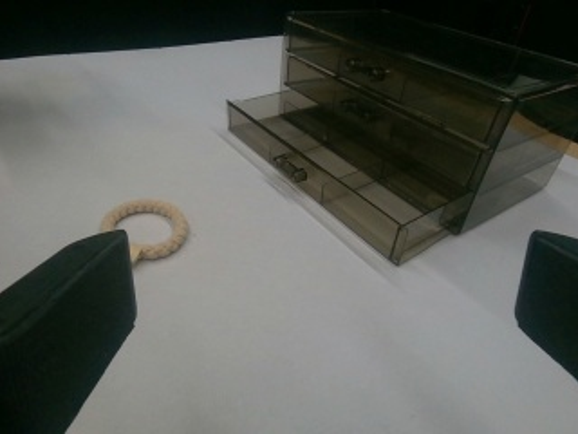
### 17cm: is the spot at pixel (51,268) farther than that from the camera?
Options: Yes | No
No

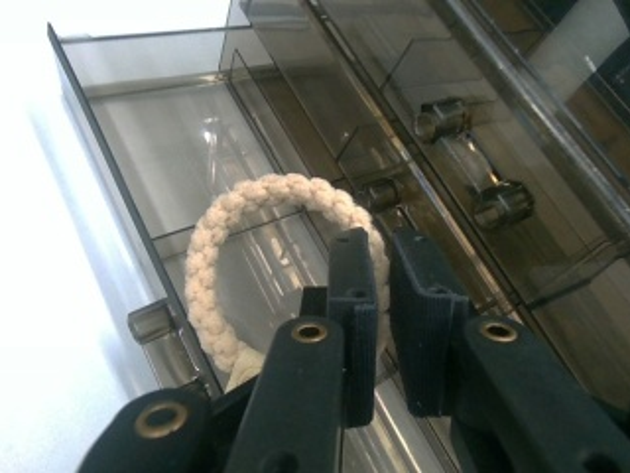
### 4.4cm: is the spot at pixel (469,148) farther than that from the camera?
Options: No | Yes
Yes

